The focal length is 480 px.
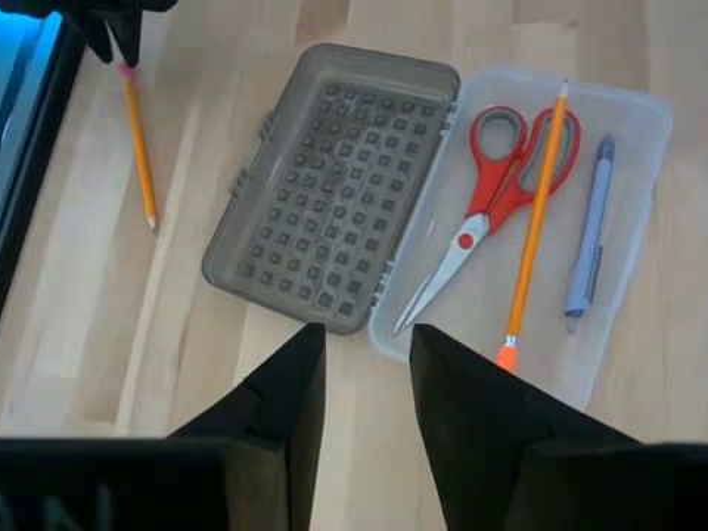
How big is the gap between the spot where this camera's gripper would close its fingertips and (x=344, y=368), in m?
0.235

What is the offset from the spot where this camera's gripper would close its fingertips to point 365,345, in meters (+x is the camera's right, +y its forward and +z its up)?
(0.004, 0.232, -0.037)

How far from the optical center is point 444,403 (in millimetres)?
84

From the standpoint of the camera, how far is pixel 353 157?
0.385 metres

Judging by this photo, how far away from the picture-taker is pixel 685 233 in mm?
325

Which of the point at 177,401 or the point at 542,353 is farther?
the point at 177,401

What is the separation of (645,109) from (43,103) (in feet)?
1.703

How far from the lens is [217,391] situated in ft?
1.153

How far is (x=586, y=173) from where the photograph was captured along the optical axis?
345 mm

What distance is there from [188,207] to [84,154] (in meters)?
0.139

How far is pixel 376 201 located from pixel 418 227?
3.8cm

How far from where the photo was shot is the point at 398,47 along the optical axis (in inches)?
16.34

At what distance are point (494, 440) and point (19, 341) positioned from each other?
0.459 meters

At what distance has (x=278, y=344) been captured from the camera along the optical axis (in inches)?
13.92

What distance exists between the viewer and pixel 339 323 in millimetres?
347

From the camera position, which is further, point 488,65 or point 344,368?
point 488,65

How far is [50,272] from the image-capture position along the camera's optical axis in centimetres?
41.5

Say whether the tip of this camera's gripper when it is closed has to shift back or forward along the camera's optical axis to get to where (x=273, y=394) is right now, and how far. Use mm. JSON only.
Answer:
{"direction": "back", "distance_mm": 39}

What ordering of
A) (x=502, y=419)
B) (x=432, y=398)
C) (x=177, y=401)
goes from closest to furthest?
(x=502, y=419)
(x=432, y=398)
(x=177, y=401)

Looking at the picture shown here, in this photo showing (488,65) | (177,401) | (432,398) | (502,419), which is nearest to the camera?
(502,419)

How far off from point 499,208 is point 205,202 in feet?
0.783

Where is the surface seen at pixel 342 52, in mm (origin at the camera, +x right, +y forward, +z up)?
(-10, 404, 180)

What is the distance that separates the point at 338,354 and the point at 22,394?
27.5 cm

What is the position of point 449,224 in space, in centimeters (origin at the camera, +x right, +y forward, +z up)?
(6.9, 35.7, 3.0)

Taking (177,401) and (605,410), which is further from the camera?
(177,401)

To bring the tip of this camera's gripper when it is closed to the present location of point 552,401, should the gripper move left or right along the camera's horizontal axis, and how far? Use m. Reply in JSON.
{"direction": "right", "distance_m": 0.026}

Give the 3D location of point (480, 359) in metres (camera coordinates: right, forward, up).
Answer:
(0.023, 0.088, -0.017)
